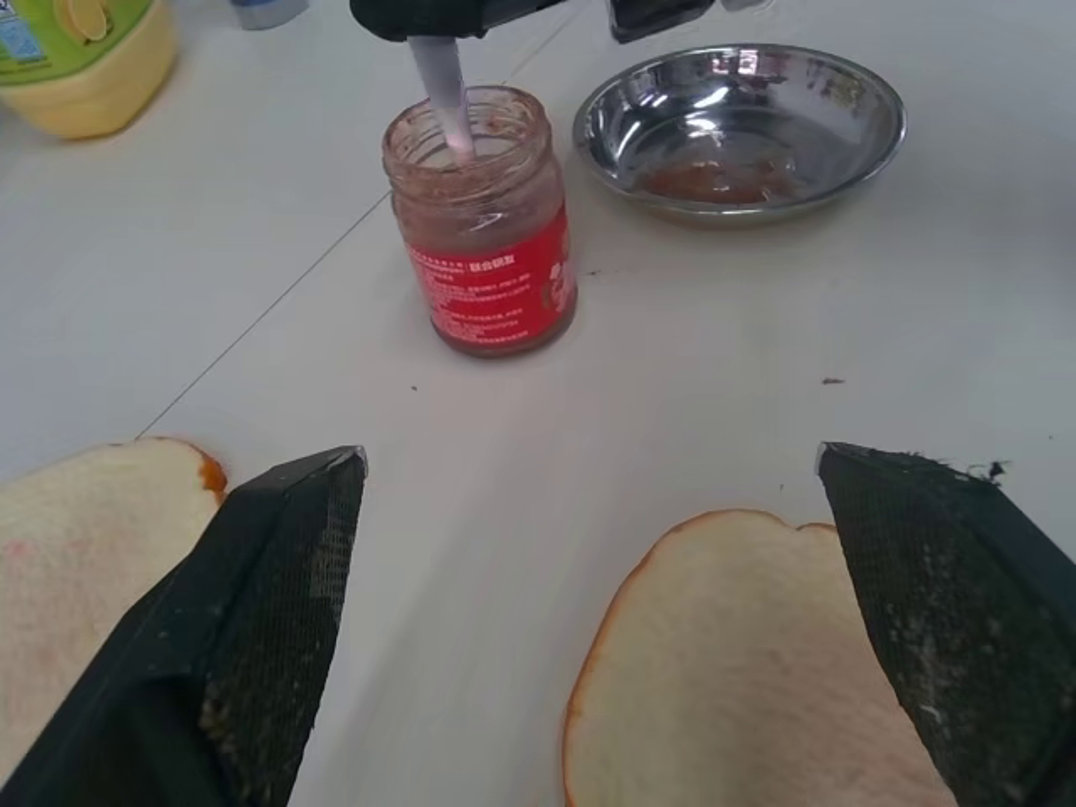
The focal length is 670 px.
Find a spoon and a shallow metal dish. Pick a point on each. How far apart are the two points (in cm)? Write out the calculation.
Spoon: at (441, 91), depth ≈ 19.9 cm
Shallow metal dish: at (740, 126), depth ≈ 31.5 cm
Difference across the image ≈ 13.2 cm
Depth difference = 31.5 - 19.9 = 11.6 cm
Straight-line distance = √(difference across the image² + depth difference²) = √(13.2² + 11.6²) = 17.6 cm
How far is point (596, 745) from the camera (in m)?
0.150
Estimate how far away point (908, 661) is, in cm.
7.7
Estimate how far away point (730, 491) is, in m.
0.199
